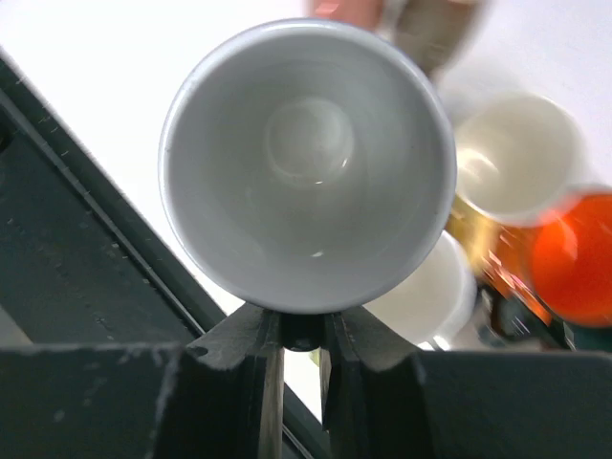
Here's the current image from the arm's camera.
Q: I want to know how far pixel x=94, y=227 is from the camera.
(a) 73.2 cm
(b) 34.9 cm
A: (b) 34.9 cm
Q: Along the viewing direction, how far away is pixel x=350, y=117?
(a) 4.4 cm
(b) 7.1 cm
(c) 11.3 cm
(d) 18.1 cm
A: (c) 11.3 cm
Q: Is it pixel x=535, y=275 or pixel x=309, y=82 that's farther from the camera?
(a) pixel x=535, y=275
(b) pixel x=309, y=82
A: (a) pixel x=535, y=275
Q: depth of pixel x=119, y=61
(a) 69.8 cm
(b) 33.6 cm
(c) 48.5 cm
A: (b) 33.6 cm
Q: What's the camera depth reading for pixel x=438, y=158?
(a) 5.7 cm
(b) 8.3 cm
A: (b) 8.3 cm
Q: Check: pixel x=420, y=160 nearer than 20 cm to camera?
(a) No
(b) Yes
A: (b) Yes
